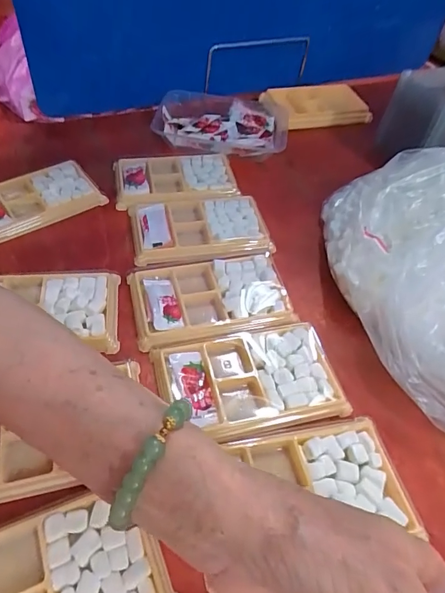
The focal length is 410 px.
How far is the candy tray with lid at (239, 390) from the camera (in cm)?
31.3
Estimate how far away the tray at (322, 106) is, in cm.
57.4
